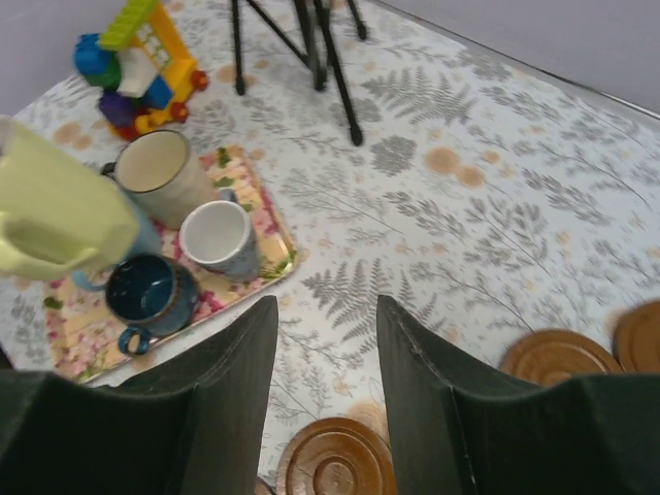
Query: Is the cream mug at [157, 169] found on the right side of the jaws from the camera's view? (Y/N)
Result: N
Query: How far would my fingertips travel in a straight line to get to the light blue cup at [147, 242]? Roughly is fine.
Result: 37 cm
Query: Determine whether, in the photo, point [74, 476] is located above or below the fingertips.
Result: below
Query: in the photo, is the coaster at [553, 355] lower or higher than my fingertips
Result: lower
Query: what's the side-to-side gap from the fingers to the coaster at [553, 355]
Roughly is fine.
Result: right: 21 cm
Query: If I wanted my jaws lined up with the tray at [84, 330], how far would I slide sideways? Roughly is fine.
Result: left: 29 cm
